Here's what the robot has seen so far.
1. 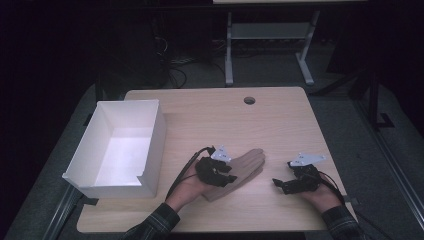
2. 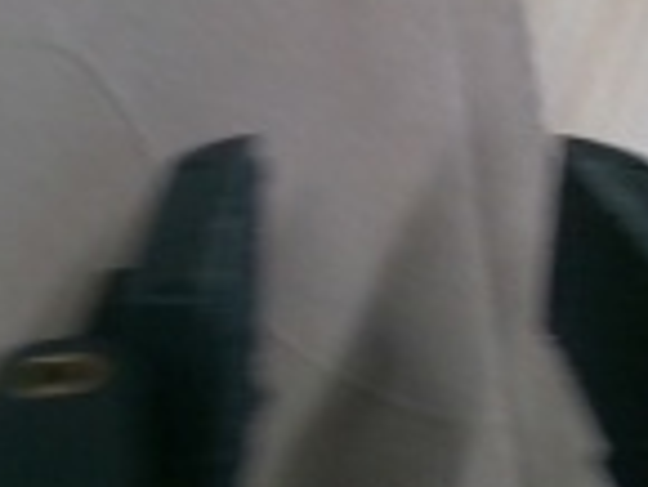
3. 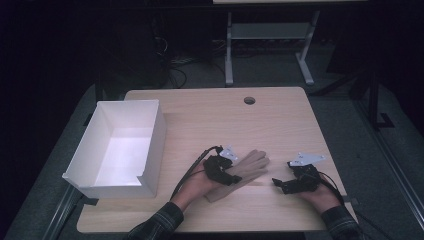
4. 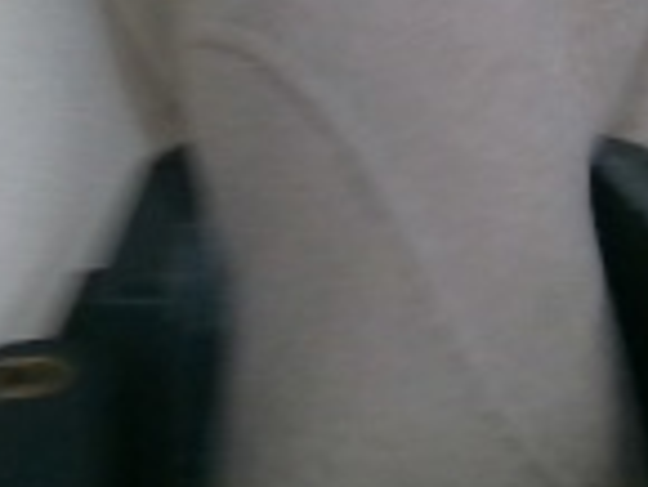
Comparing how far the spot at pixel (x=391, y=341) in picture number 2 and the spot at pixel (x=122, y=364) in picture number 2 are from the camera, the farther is the spot at pixel (x=391, y=341) in picture number 2.
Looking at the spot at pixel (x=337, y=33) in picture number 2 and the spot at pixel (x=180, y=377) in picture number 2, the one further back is the spot at pixel (x=337, y=33) in picture number 2.
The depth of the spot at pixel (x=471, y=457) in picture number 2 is 13.4 cm.
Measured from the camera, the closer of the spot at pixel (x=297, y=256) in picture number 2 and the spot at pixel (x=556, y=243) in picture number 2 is the spot at pixel (x=556, y=243) in picture number 2.
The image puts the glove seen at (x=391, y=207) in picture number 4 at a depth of 8.7 cm.
